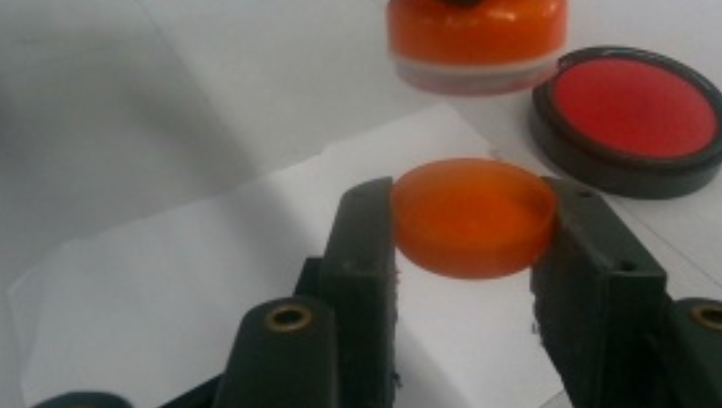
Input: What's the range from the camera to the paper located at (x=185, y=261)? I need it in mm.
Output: Looking through the camera, the paper located at (x=185, y=261) is about 166 mm away.
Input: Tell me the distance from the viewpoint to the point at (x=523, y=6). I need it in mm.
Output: The distance from the camera to the point at (x=523, y=6) is 73 mm.
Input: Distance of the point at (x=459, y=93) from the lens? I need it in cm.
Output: From where the picture was taken, the point at (x=459, y=93) is about 7.8 cm away.
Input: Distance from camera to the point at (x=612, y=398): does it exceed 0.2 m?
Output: no
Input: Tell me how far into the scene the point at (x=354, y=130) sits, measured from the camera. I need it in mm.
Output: Seen from the camera, the point at (x=354, y=130) lies at a depth of 202 mm.
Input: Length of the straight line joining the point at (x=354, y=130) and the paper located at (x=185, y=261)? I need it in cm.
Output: The estimated distance from the paper located at (x=185, y=261) to the point at (x=354, y=130) is 7.2 cm.
